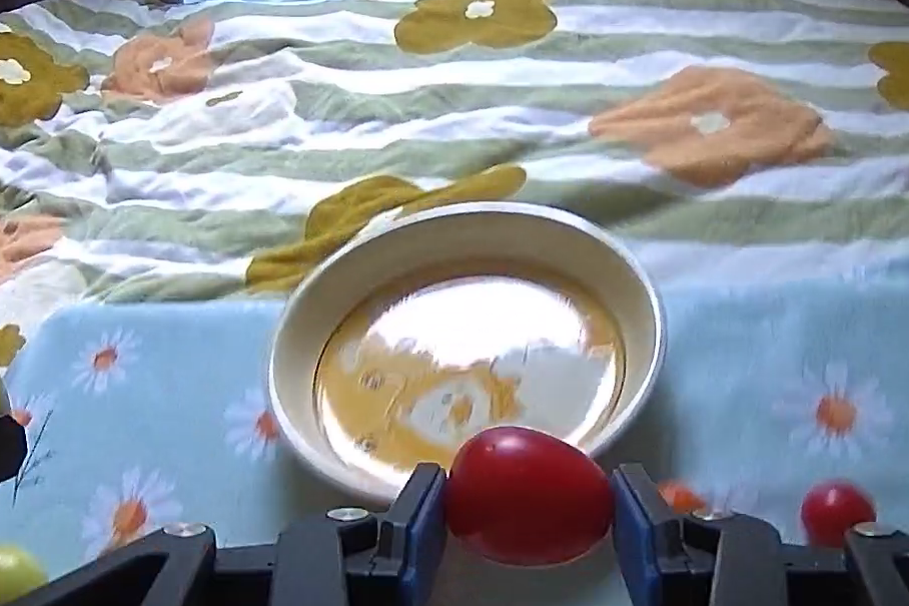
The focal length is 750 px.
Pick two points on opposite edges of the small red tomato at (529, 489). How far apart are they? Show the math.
Real size ≈ 2.6 cm
Endpoints: (529, 429), (529, 565)
Size in pixels = 565 - 429 = 136 px
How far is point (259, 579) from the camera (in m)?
0.09
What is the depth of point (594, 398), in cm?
36.0
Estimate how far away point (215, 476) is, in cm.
35.4
